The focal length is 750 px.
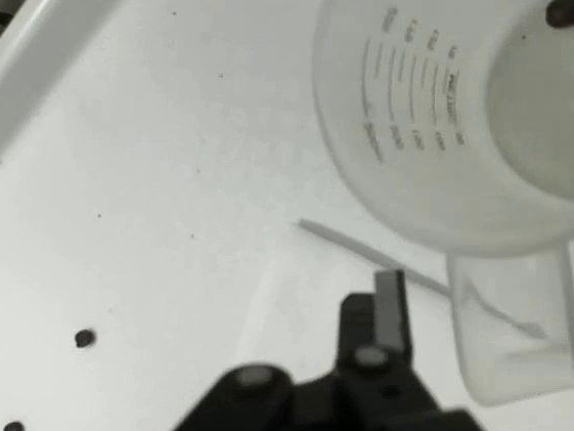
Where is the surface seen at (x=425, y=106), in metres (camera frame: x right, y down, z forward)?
(0.045, -0.035, 0.240)

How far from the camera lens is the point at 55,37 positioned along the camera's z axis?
12.93 inches

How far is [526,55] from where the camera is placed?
23.1 cm

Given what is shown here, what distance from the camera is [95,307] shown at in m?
0.350

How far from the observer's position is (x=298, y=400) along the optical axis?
0.124 metres

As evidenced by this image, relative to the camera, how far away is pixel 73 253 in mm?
356

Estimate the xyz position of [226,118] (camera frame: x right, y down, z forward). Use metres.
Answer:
(-0.023, -0.038, 0.300)

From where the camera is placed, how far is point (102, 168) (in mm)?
340

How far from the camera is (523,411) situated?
24.0 centimetres

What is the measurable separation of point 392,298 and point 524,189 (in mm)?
99

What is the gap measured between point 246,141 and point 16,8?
4.623 ft

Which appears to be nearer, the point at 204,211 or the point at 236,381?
the point at 236,381

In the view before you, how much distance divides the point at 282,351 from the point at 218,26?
0.424 feet

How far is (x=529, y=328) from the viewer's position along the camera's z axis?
0.234 metres

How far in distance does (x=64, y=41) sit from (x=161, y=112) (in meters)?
0.053

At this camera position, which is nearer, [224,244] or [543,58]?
[543,58]

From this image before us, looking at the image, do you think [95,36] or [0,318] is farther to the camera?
[0,318]

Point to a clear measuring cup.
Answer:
[415, 184]
